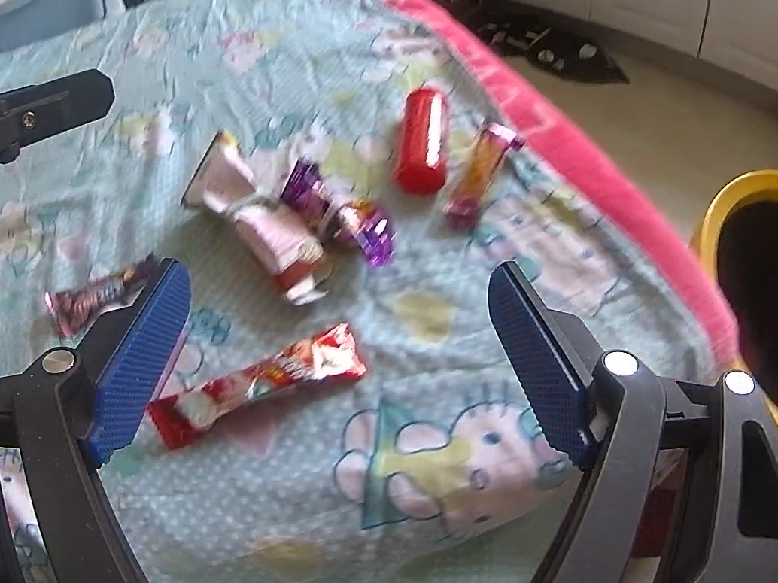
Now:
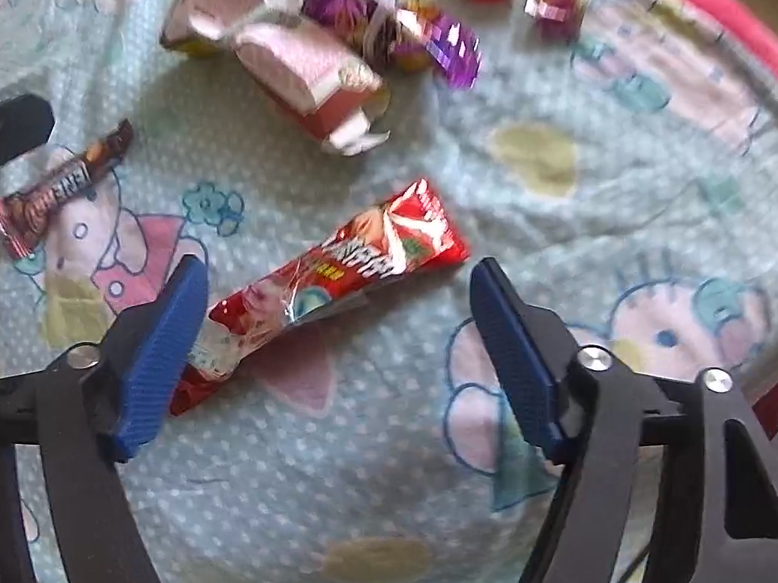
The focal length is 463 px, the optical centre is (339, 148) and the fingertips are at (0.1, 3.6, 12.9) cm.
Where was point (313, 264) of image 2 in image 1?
[267, 367]
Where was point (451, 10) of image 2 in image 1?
[387, 203]
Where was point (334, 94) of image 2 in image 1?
[294, 263]
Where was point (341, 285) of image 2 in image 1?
[280, 381]
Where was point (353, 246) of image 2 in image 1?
[291, 359]
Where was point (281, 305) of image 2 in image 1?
[245, 388]
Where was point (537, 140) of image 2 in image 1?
[427, 303]
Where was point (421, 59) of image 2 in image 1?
[353, 244]
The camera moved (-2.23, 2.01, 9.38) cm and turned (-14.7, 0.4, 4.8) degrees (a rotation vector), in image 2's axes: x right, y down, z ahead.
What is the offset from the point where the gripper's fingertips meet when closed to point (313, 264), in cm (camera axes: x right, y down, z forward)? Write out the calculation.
In image 1: (267, 367)
Lens distortion: too large to triangulate
Depth ≈ 13.4 cm
Right of the camera = (x - centre x) · depth / focal length = (313 - 339) · 13.4 / 463 = -0.8 cm
Down from the camera = (y - centre y) · depth / focal length = (264 - 148) · 13.4 / 463 = 3.4 cm
From the fingertips = (right, down, depth) - fingertips = (-0.8, 3.4, 13.4) - (0.1, 3.6, 12.9) = (-0.9, -0.2, 0.5) cm
Between the fingers? maybe
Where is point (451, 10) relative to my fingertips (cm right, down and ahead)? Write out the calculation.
In image 1: (387, 203)
Lens distortion: too large to triangulate
Depth ≈ 21.0 cm
Right of the camera ≈ 5.4 cm
Down from the camera ≈ -6.6 cm
From the fingertips = (right, down, depth) - fingertips = (5.4, -6.6, 21.0) - (0.1, 3.6, 12.9) = (5.3, -10.2, 8.1) cm
Between the fingers? no
